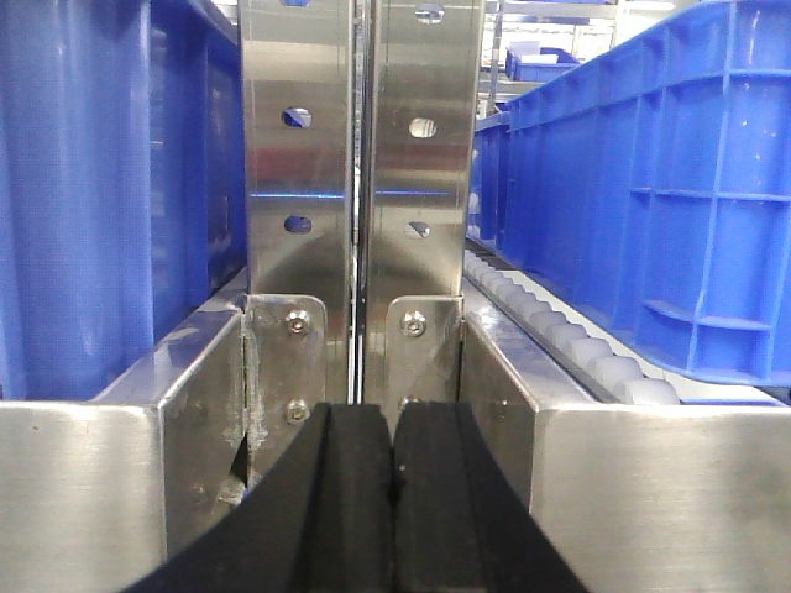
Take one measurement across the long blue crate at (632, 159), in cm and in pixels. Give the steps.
Actual size: about 16.5 cm
Edge pixels: (632, 38), (632, 346)
Size in pixels = 346 - 38 = 308 px
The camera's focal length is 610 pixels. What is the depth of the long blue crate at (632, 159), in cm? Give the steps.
Depth = focal length * actual size / size in pixels = 610 * 16.5 / 308 = 32.7 cm
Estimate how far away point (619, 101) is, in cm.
34.7
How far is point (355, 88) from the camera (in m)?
0.27
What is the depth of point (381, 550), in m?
0.08
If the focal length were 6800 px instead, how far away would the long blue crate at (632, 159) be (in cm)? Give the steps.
Depth = focal length * actual size / size in pixels = 6800 * 16.5 / 308 = 364.3 cm
